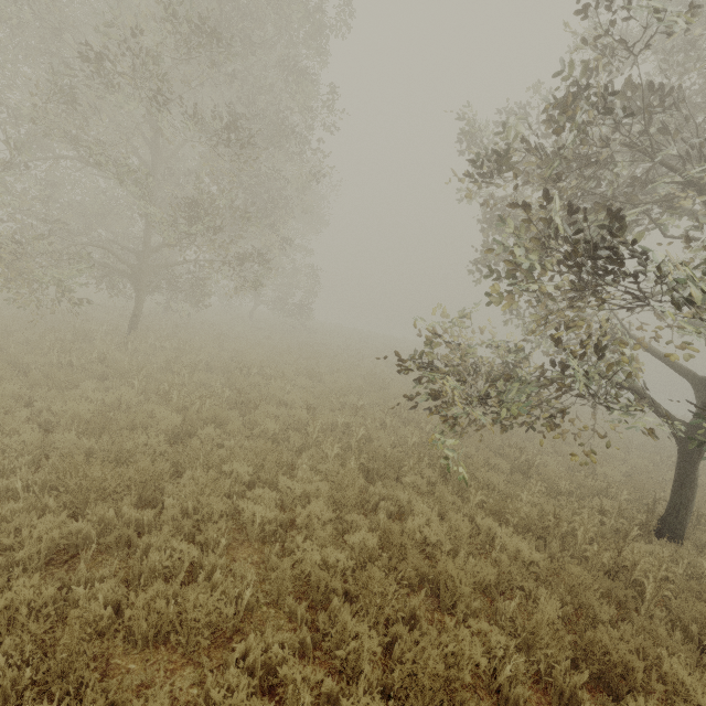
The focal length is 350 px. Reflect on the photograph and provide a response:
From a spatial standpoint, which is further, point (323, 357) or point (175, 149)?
point (323, 357)

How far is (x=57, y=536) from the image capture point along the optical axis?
3799mm

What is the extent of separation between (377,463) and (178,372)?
659cm

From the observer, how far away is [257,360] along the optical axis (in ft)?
47.0

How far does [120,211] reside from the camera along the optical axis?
48.2 feet

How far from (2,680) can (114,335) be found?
37.9 feet

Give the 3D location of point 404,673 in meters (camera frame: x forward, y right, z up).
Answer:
(3.14, 0.46, -2.85)

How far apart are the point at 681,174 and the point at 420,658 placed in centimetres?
776

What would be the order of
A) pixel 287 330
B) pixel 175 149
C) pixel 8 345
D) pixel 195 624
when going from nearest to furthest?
pixel 195 624
pixel 8 345
pixel 175 149
pixel 287 330

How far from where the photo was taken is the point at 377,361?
20.7 metres

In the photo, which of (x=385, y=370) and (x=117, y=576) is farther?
(x=385, y=370)

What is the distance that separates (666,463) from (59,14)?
78.3 feet

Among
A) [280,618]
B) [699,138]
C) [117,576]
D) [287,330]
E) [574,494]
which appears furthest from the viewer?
[287,330]

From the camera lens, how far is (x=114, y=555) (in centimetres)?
432

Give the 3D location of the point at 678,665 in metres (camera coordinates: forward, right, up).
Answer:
(4.02, 3.71, -3.56)

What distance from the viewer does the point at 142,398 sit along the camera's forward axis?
8391 mm

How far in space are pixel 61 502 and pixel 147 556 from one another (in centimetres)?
135

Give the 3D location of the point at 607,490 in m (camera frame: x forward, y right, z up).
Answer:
(8.91, 6.42, -3.47)

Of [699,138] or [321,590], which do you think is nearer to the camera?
[321,590]

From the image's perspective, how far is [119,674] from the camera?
3.16m

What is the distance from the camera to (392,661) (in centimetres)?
364

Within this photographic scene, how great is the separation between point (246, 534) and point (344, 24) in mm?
15288

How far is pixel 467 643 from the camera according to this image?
3594 mm
